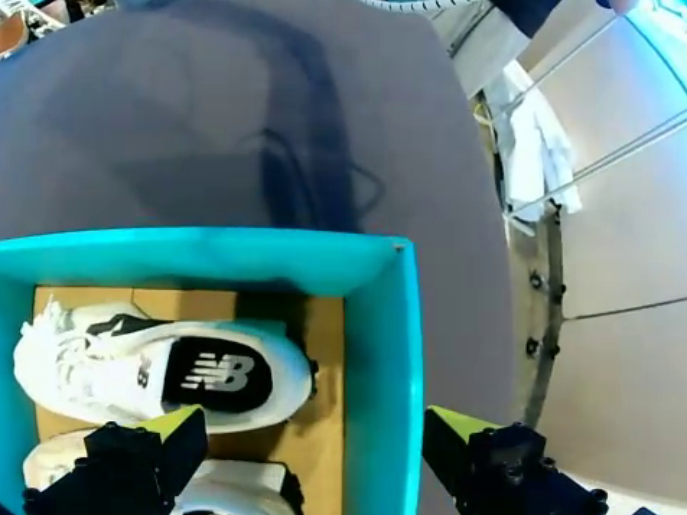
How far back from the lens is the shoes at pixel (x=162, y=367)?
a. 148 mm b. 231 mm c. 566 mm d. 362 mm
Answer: a
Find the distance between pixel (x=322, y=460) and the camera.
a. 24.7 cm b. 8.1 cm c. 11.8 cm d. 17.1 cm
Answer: a
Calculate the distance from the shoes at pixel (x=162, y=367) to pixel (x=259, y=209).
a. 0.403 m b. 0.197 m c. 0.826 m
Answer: b
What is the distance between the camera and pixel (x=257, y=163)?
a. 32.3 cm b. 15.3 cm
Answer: a
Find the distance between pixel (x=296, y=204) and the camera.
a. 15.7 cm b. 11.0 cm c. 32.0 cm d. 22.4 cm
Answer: c
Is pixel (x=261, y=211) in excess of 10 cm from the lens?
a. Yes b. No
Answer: a
